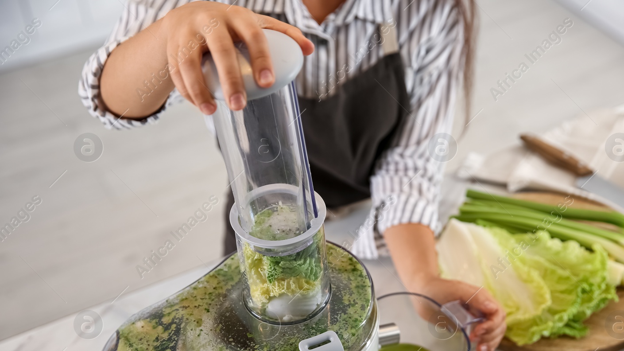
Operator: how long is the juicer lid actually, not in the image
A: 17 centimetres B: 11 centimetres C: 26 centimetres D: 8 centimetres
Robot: D
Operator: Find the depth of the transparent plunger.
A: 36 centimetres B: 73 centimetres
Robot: B
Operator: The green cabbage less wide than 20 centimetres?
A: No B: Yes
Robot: B
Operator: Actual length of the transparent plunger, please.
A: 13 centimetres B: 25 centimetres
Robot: B
